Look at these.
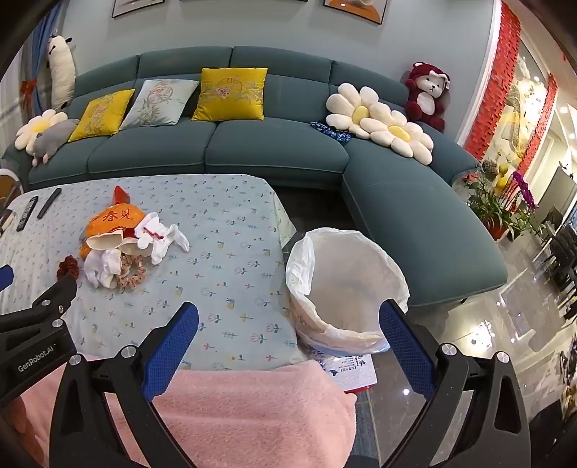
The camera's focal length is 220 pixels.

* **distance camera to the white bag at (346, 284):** 570 mm.
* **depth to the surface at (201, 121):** 1079 mm.
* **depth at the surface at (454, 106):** 1192 mm.
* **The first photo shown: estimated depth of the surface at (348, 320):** 560 mm.
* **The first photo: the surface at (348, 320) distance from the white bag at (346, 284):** 97 mm.
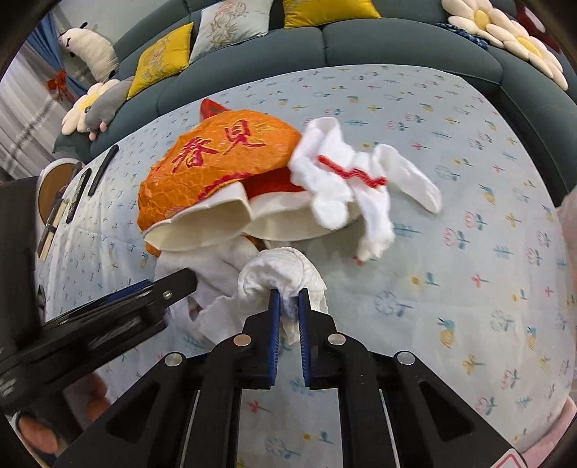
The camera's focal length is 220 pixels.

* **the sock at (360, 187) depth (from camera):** 137 mm.
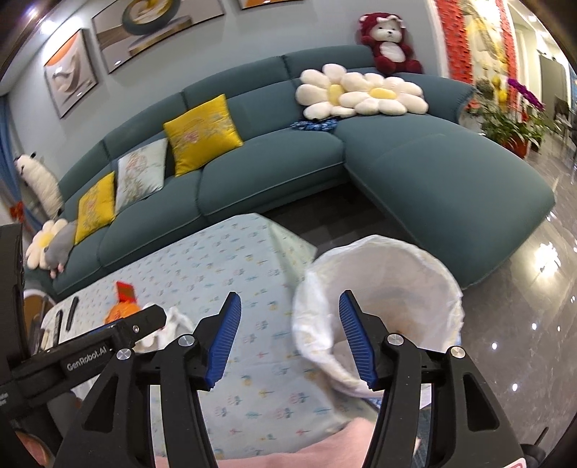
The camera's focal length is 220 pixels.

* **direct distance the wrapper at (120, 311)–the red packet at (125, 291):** 147 mm.
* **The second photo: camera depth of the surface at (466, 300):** 119 mm.
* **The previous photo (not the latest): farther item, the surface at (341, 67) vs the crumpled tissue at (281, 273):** The surface at (341, 67).
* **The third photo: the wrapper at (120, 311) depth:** 346 mm.
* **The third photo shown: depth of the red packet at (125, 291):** 462 mm.
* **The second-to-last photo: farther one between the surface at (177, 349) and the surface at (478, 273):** The surface at (177, 349).
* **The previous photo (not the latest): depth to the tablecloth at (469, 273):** 126 mm.
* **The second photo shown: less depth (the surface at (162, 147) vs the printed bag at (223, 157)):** The printed bag at (223, 157).
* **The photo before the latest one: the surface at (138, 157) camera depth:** 332 mm.
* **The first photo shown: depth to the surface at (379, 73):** 1338 mm.
